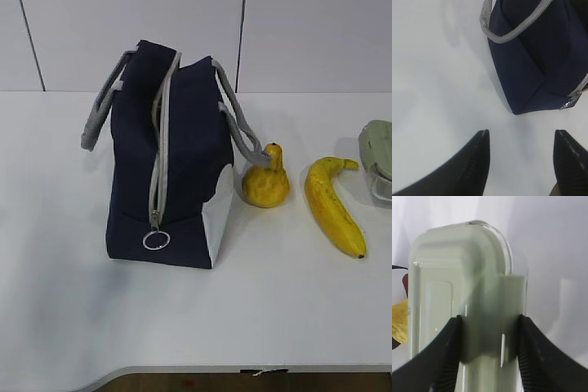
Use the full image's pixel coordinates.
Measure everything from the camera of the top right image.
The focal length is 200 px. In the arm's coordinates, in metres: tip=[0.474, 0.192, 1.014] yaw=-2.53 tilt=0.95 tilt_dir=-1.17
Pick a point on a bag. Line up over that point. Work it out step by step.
Bag: at (551, 52)
Where the gripper would land: (477, 186)
Offset right in the picture ≈ 0.063 m
Offset up in the picture ≈ 0.150 m
Picture right, in the arm's axes = (cos(yaw), sin(yaw)) = (cos(-2.53), sin(-2.53)) = (-0.819, -0.574)
Picture up, in the arm's axes = (-sin(yaw), cos(yaw)) = (0.574, -0.819)
Move = offset right × picture right + offset up × picture up = 0.063 × (-0.819, -0.574) + 0.150 × (0.574, -0.819) = (0.035, -0.159) m
New position = tip + move = (0.474, 0.192) + (0.035, -0.159) = (0.509, 0.033) m
Distance to move = √(0.035² + (-0.159)²) = 0.163 m
Lined up before the move (within 0.02 m)? 0.163 ≥ 0.02, so no
